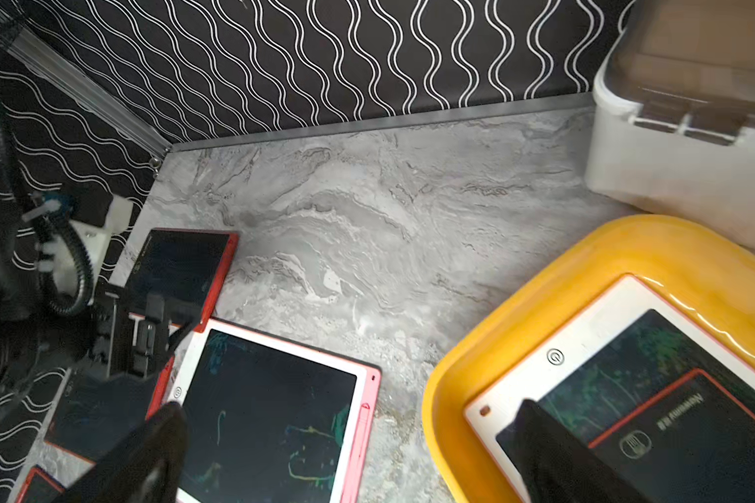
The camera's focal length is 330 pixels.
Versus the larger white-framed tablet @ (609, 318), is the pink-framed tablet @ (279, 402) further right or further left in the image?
Left
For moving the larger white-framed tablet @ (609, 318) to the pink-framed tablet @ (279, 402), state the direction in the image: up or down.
Down
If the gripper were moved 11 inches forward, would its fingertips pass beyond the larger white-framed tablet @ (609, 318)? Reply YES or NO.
YES
